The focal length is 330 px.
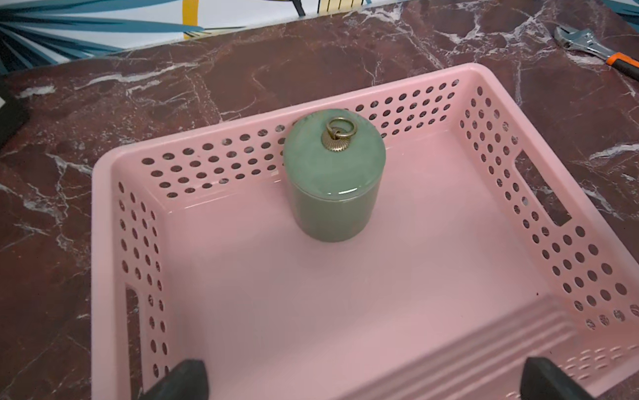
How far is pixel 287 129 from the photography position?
0.29 meters

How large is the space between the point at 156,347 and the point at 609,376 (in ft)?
0.95

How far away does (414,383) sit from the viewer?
0.848ft

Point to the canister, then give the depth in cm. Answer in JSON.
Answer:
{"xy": [333, 182], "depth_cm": 24.1}

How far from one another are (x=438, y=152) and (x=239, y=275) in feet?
0.77

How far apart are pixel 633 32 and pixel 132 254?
71.3 cm

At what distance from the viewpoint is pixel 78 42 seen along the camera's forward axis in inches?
17.48

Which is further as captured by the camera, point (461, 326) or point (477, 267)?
point (477, 267)

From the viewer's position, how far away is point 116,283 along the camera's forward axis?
0.22m

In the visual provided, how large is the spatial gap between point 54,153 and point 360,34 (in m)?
0.37

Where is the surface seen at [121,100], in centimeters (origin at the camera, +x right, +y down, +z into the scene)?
(-21.8, -10.6, 40.1)

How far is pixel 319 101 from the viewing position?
283mm

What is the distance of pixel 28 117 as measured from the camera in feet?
1.26

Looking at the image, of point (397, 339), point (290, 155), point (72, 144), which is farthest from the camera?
point (72, 144)

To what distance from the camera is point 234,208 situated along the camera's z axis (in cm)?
32.9

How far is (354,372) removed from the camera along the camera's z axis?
26.5 cm

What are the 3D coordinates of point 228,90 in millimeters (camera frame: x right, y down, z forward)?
(-104, -122, 405)

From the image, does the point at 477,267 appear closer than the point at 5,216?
Yes

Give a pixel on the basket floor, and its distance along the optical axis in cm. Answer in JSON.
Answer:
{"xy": [352, 300], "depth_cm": 28.8}
